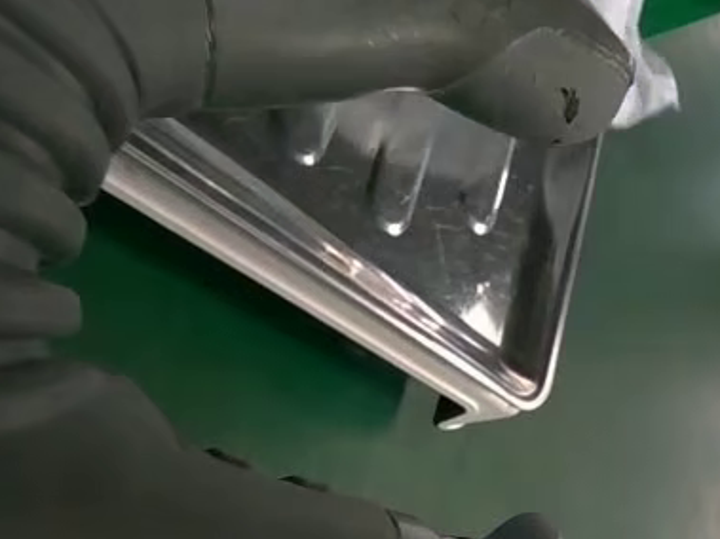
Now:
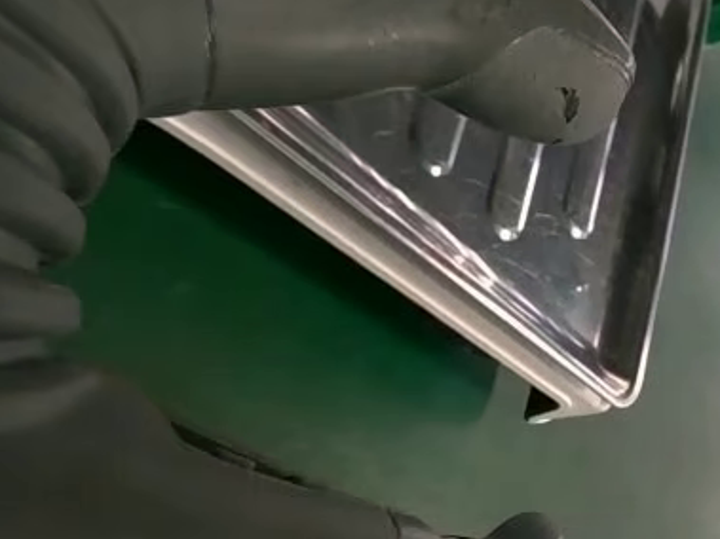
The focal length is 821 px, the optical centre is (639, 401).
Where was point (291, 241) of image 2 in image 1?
[165, 241]
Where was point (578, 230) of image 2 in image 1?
[479, 225]
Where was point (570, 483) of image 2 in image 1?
[495, 491]
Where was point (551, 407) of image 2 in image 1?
[458, 412]
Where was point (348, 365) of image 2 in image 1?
[233, 371]
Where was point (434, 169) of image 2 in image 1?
[303, 160]
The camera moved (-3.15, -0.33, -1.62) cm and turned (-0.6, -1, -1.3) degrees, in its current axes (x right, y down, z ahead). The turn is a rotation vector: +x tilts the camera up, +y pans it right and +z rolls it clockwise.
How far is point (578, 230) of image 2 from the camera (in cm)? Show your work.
In image 1: (479, 225)
Lens distortion: small
Without the rotation = (479, 225) rotated by (0.6, 1, 1.3) degrees = (498, 213)
Disparity in x = 498 - 578 = -80 px
Pixels from centre = 498 - 639 = -141 px
Depth = (focal length × move right - pixels from centre × move ahead) / disparity = (821 × (-3.15) - (-141) × (-1.62)) / (-80) = (-2586.15 - 228.42) / (-80) = -2814.57 / (-80) = 35.2 cm
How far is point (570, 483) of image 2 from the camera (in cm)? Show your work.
In image 1: (495, 491)
Lens distortion: small
Without the rotation = (495, 491) rotated by (0.6, 1, 1.3) degrees = (508, 479)
Disparity in x = 508 - 570 = -62 px
Pixels from centre = 508 - 639 = -131 px
Depth = (focal length × move right - pixels from centre × move ahead) / disparity = (821 × (-3.15) - (-131) × (-1.62)) / (-62) = (-2586.15 - 212.22) / (-62) = -2798.37 / (-62) = 45.1 cm
